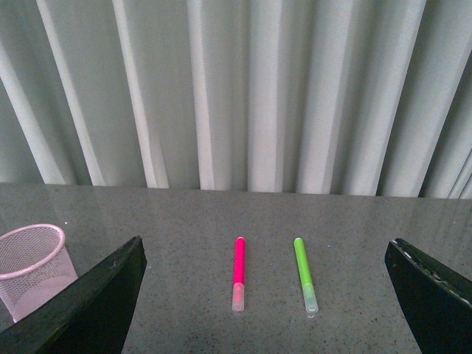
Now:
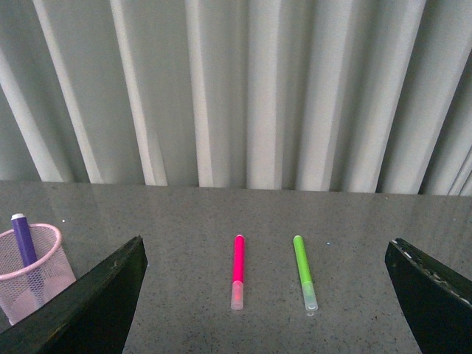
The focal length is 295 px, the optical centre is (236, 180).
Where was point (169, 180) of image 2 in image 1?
[170, 182]
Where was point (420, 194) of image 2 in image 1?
[420, 197]
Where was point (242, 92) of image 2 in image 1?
[243, 96]
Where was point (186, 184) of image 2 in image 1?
[187, 187]
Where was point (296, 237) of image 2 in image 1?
[297, 239]
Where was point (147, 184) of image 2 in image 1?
[149, 186]
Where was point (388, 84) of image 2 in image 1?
[388, 88]
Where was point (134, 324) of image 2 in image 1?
[136, 325]
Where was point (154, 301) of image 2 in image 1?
[156, 302]
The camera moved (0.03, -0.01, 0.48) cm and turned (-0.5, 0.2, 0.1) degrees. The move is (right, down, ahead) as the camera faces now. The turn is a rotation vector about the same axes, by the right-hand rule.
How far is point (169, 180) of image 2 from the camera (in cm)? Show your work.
In image 1: (170, 182)
Lens distortion: small
Without the rotation = (170, 182) rotated by (0.5, -0.2, -0.1) degrees = (169, 180)
Shift in x = 169 - 169 = 0 px, too small to triangulate
Estimated depth ≈ 66.9 cm
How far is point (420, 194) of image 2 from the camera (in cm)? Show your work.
In image 1: (420, 197)
Lens distortion: small
Without the rotation = (420, 197) rotated by (0.5, -0.2, -0.1) degrees = (419, 194)
Shift in x = 419 - 420 = -1 px, too small to triangulate
Estimated depth ≈ 62.5 cm
